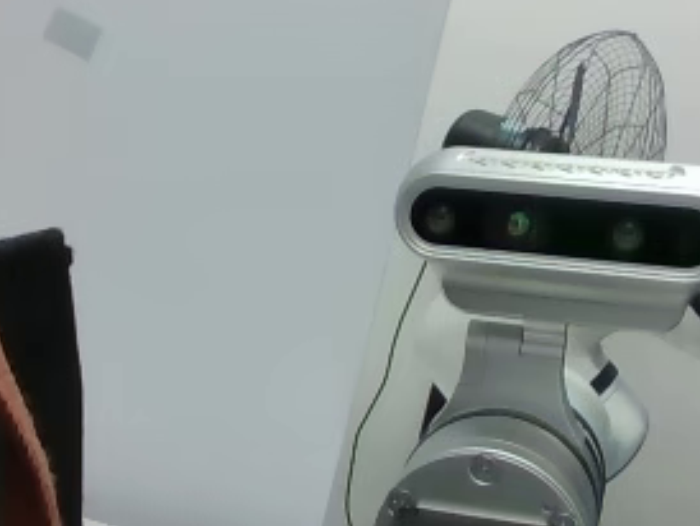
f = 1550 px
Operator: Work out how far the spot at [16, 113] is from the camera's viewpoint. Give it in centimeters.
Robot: 85.6 cm
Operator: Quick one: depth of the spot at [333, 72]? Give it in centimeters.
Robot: 86.7 cm
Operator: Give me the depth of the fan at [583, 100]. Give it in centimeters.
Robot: 233.7 cm
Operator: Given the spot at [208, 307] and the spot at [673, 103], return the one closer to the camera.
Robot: the spot at [208, 307]
